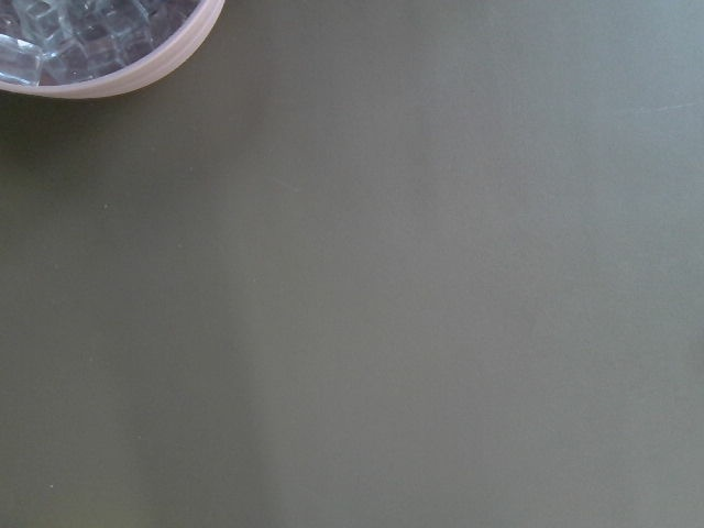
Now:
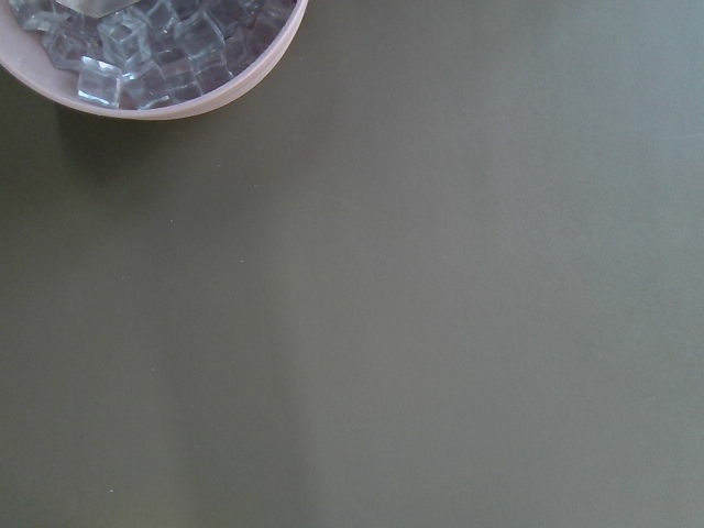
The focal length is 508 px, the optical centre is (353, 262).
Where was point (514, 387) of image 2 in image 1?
[458, 364]
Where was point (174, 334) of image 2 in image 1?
[111, 323]
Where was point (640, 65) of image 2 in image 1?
[573, 41]
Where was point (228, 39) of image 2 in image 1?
[152, 15]
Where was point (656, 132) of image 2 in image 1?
[589, 108]
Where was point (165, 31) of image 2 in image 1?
[86, 7]
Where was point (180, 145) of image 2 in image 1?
[112, 128]
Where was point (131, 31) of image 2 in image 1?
[49, 7]
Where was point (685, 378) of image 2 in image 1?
[625, 350]
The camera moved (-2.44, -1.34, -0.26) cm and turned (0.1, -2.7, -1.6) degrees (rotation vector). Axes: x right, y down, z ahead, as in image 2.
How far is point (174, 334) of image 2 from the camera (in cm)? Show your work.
Match in image 1: (111, 323)
Lens distortion: small
With the camera's turn undone = (111, 323) rotated by (-0.1, 2.7, 1.6) degrees = (138, 316)
Disparity in x = 138 - 174 = -36 px
Pixels from centre = 138 - 353 = -215 px
Depth = (focal length * move right - pixels from centre * move ahead) / disparity = (508 * (-2.44) - (-215) * (-0.26)) / (-36) = (-1239.52 - 55.9) / (-36) = -1295.42 / (-36) = 36.0 cm
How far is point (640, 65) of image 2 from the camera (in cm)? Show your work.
Match in image 1: (573, 41)
Lens distortion: small
With the camera's turn undone = (573, 41) rotated by (-0.1, 2.7, 1.6) degrees = (608, 44)
Disparity in x = 608 - 640 = -32 px
Pixels from centre = 608 - 353 = 255 px
Depth = (focal length * move right - pixels from centre * move ahead) / disparity = (508 * (-2.44) - 255 * (-0.26)) / (-32) = (-1239.52 - (-66.3)) / (-32) = -1173.22 / (-32) = 36.7 cm
